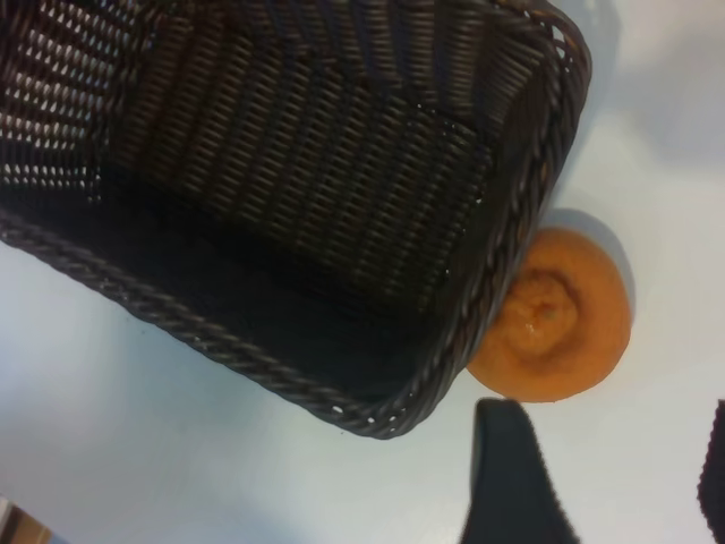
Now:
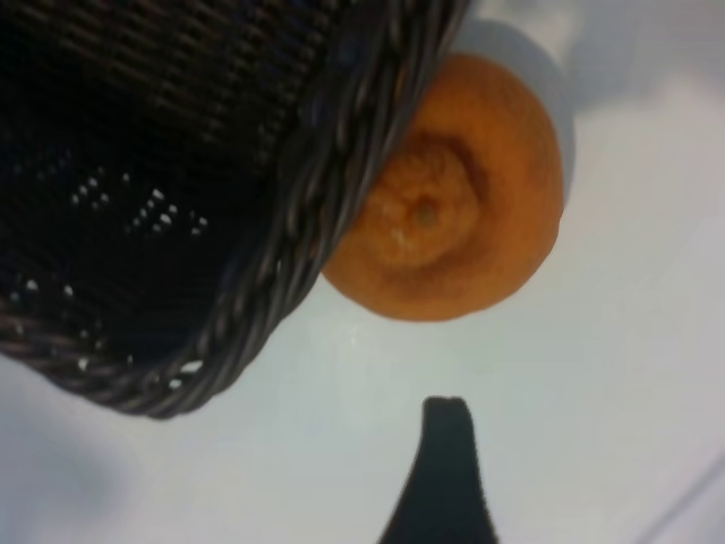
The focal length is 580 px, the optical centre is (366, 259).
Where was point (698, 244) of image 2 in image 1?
out of view
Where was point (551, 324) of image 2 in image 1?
[643, 406]
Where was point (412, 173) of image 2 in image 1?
[531, 290]
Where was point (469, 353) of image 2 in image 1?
[585, 433]
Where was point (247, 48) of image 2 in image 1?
[414, 235]
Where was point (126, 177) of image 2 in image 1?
[335, 319]
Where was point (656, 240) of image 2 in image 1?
[708, 338]
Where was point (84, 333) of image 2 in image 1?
[341, 393]
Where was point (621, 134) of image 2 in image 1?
[665, 268]
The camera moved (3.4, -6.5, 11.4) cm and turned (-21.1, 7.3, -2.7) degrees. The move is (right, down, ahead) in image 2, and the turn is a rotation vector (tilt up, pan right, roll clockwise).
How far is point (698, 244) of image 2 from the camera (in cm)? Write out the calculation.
In image 1: out of view, so can't triangulate
Estimated depth ≈ 22.6 cm
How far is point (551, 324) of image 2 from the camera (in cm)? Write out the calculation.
In image 1: (643, 406)
Lens distortion: small
With the camera's turn undone = (643, 406) rotated by (21.1, -7.3, 2.7) degrees = (549, 197)
Shift in y = 197 - 324 = -127 px
Pixels from centre = 197 - 259 = -62 px
Depth = (focal length · move down - pixels from centre · move ahead) / shift = (580 · (-6.5) - (-62) · 11.4) / (-127) = (-3770 - (-706.8)) / (-127) = -3063.2 / (-127) = 24.1 cm
